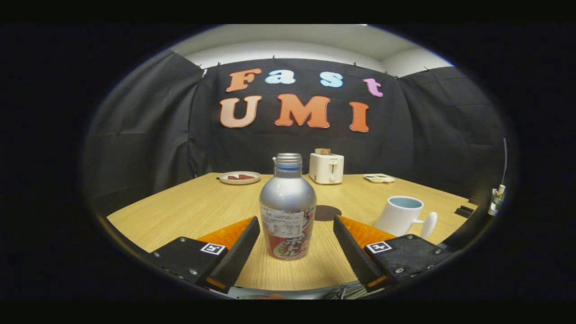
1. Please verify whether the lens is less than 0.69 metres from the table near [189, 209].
Yes.
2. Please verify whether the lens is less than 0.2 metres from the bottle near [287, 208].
Yes.
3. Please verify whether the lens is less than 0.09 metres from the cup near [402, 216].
No.
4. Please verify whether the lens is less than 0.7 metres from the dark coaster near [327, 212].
Yes.
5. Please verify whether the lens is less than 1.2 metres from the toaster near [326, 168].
Yes.
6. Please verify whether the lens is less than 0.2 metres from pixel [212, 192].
No.
